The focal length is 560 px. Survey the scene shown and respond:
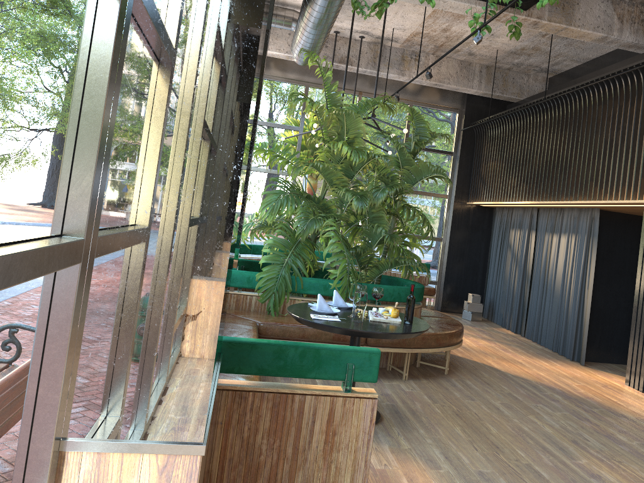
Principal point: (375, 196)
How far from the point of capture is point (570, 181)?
7.22 m

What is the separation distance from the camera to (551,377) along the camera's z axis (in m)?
6.30

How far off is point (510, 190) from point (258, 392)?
6.70 meters

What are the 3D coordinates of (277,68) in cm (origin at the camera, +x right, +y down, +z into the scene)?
(-172, -225, 975)

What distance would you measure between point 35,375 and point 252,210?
8.38 metres

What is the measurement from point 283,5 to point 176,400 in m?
7.41

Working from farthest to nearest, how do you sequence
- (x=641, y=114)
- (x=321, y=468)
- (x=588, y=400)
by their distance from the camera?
(x=641, y=114) → (x=588, y=400) → (x=321, y=468)

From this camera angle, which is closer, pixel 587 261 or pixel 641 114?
pixel 641 114

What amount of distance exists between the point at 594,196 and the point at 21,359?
6.32 m

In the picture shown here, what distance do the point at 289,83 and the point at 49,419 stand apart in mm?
8829

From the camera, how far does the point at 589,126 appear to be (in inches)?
274

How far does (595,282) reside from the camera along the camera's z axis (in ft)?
24.4

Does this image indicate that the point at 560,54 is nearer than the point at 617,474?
No

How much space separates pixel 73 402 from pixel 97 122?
0.78 metres

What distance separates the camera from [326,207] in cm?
617

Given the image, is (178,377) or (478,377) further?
(478,377)

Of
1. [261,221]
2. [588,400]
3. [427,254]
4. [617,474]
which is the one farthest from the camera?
[427,254]

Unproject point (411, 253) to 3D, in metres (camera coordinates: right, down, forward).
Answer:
(0.46, 0.72, 7.10)

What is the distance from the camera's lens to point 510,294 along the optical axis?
918cm

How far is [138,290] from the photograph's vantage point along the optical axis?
160 centimetres

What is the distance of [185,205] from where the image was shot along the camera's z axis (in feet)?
5.35

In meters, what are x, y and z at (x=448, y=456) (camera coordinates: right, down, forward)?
(0.49, 1.73, 3.72)

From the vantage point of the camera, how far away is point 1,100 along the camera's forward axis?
1.05 metres
